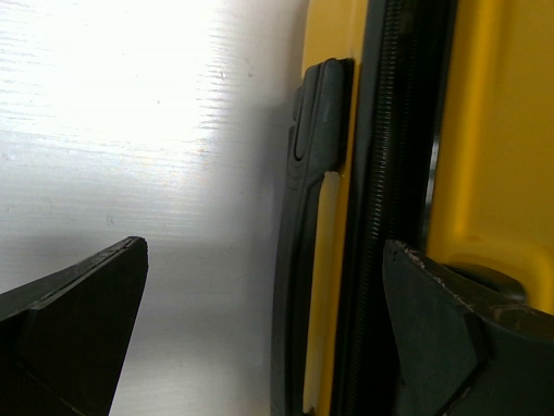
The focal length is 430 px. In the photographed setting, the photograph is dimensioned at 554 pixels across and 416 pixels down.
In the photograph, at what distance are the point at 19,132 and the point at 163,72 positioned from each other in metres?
0.080

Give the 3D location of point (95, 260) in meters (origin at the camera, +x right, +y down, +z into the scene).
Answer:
(-0.051, 0.015, 0.119)

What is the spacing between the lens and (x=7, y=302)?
8.9cm

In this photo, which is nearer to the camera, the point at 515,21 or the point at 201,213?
the point at 515,21

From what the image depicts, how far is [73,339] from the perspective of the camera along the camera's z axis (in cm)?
9.9

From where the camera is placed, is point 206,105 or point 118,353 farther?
point 206,105

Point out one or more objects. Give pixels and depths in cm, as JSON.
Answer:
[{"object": "yellow shell", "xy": [525, 98], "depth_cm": 12.8}, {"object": "black side handle", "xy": [314, 131], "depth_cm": 17.5}]

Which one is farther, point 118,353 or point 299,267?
point 299,267

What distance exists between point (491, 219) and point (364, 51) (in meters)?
0.076

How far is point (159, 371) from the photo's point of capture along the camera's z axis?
260 millimetres

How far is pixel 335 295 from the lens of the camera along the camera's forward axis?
0.170 metres

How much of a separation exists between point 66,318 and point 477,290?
92mm

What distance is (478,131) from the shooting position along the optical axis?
0.449 ft

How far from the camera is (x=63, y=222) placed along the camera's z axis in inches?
8.97

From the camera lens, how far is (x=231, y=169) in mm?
258

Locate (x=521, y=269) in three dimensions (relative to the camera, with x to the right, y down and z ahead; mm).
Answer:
(72, 18, 125)

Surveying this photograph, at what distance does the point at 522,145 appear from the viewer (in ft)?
0.419

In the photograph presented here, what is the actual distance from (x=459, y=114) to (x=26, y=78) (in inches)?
7.95
